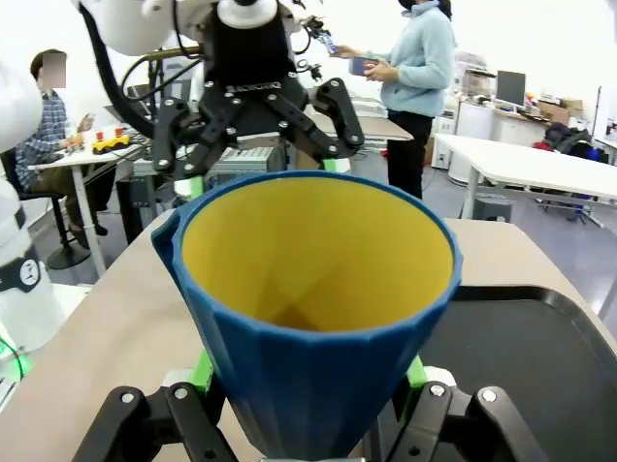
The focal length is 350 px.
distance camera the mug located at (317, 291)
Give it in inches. 5.3 in
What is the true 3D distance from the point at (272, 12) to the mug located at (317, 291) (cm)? 18.5 cm
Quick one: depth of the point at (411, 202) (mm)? 104 mm
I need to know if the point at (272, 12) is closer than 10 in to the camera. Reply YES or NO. YES
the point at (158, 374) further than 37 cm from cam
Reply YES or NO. NO
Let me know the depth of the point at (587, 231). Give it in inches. 103.8 in
